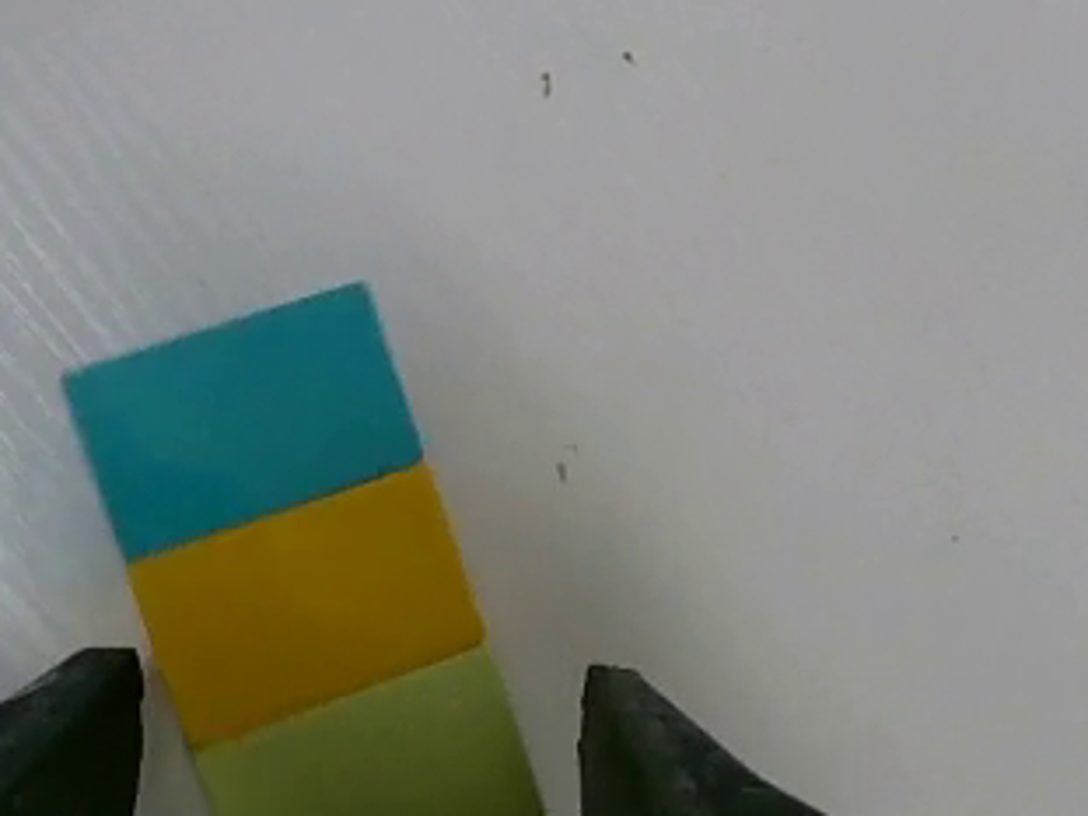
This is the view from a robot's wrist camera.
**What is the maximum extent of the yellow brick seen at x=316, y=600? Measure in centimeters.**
3.1 cm

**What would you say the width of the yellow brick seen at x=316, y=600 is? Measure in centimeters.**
1.8 cm

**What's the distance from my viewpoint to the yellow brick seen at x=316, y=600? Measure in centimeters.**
13.3 cm

